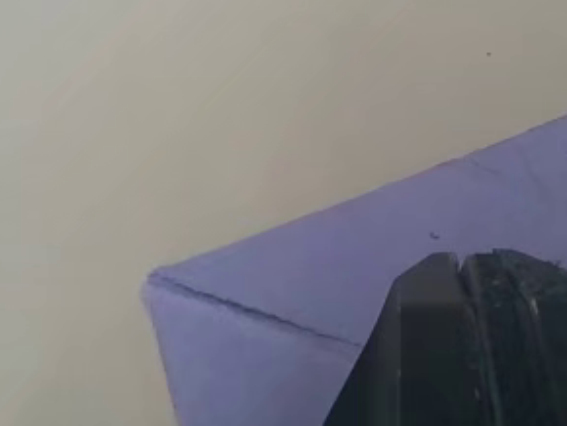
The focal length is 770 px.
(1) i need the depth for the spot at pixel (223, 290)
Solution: Roughly 10.8 cm
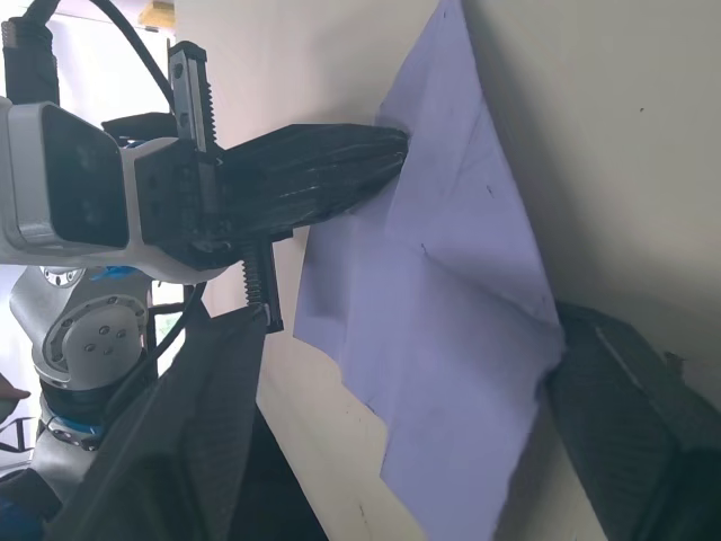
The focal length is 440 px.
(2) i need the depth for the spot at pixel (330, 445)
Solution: Roughly 20.1 cm
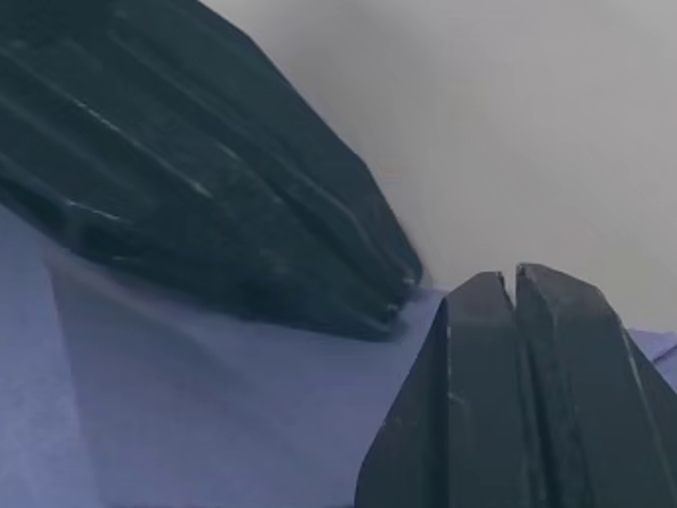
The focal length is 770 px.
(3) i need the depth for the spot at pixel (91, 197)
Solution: Roughly 9.0 cm
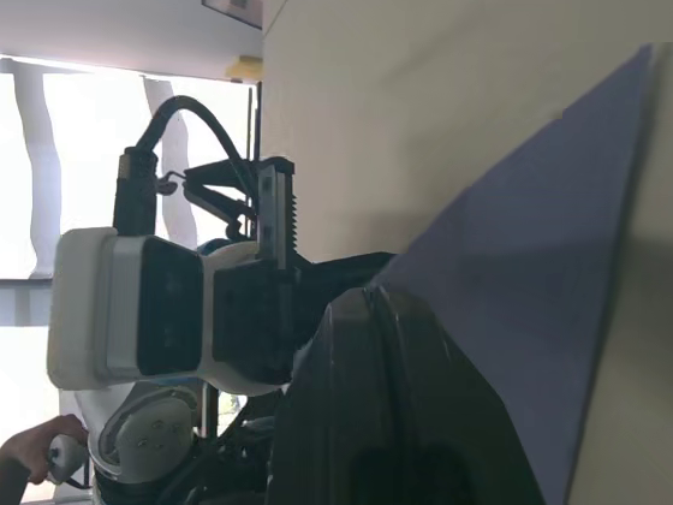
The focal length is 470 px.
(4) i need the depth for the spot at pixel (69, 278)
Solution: Roughly 12.5 cm
